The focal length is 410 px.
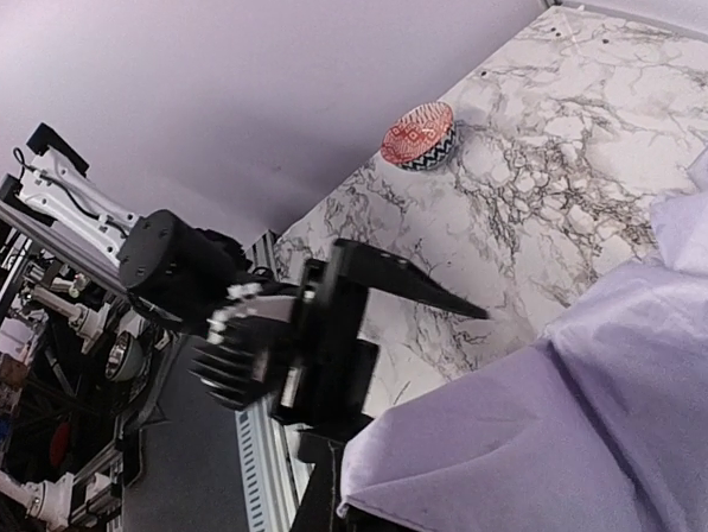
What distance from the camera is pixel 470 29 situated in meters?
0.641

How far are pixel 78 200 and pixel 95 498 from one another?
28.03 inches

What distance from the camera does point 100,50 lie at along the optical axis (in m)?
0.504

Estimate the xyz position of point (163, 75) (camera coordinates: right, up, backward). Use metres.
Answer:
(-0.307, 0.308, -0.563)

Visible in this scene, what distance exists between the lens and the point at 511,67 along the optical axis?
0.574 meters

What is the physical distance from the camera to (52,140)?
320mm

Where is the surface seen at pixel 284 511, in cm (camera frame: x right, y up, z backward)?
(-7.6, -27.4, -39.7)

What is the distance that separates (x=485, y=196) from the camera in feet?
1.541

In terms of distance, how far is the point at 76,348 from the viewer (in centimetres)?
286.0

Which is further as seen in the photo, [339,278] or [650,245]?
[650,245]

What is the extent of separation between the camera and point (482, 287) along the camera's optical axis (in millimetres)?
407

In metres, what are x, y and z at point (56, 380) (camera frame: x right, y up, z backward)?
(-2.594, -1.026, -2.832)

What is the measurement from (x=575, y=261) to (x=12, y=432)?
3.387m

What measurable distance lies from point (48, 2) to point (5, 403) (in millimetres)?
3007

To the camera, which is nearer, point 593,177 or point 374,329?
point 593,177

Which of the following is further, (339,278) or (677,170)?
(677,170)

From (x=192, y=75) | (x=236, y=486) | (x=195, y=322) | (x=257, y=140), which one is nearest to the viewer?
(x=195, y=322)

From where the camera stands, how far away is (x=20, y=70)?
46.8cm

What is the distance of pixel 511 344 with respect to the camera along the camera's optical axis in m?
0.351

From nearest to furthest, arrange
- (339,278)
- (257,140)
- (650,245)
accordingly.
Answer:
(339,278) → (650,245) → (257,140)

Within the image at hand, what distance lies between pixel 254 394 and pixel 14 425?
3.287 metres

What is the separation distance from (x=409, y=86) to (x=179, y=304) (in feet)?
1.970

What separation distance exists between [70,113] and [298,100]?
0.401 metres
